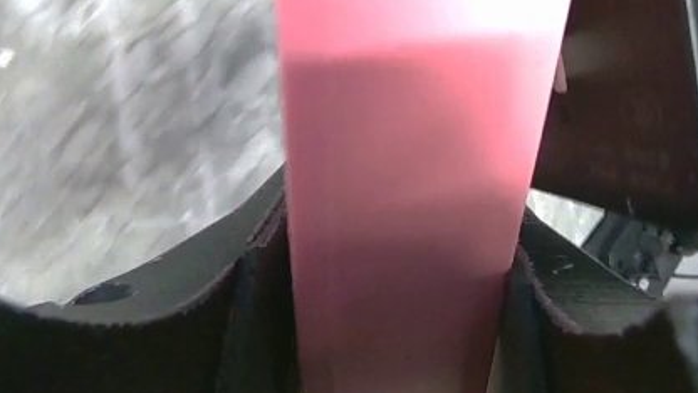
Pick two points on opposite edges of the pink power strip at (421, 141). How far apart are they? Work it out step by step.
Real size ≈ 2.8 cm
Edge pixels: (287, 141), (537, 141)
Apparent size = 537 - 287 = 250 px
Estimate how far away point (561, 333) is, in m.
0.060
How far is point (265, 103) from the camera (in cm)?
27.8
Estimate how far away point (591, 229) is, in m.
0.442
